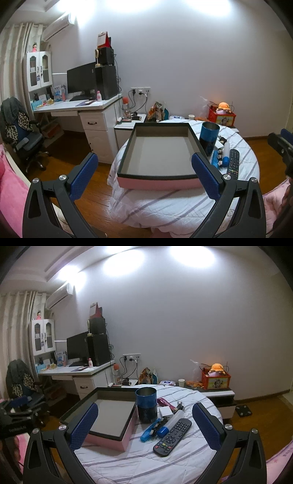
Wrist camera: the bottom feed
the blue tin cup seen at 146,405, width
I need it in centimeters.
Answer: About 6.1 centimeters.
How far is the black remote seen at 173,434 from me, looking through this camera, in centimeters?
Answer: About 26.8 centimeters.
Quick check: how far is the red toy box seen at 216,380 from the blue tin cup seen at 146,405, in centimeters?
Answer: About 105.4 centimeters.
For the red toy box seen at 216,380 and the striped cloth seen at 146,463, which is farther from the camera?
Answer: The red toy box.
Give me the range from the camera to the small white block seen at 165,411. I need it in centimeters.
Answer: About 36.8 centimeters.
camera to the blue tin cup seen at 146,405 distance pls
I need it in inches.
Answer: About 12.8 inches.
